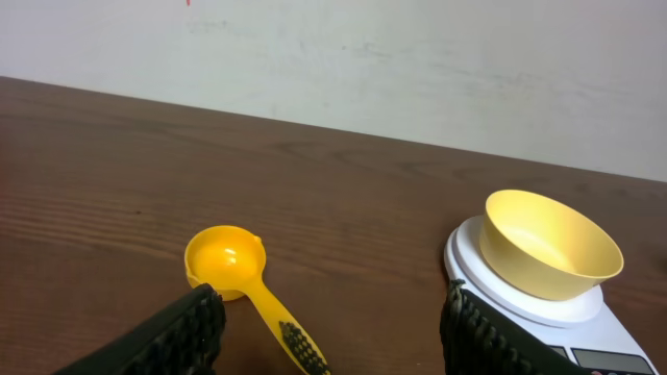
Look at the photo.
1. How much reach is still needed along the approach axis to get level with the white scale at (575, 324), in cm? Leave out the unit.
13.6
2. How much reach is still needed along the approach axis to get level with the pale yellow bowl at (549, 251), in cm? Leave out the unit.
21.2
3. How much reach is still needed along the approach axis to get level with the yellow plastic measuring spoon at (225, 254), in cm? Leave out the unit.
16.8
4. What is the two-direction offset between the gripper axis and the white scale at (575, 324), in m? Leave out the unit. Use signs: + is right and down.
(0.206, 0.160)
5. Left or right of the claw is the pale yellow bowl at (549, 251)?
right
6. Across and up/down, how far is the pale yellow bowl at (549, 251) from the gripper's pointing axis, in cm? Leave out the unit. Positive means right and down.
(22.1, 13.9)
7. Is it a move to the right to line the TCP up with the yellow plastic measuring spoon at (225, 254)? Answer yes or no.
no
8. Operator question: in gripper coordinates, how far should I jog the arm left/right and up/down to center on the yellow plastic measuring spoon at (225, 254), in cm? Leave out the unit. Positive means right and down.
(-9.6, 11.0)
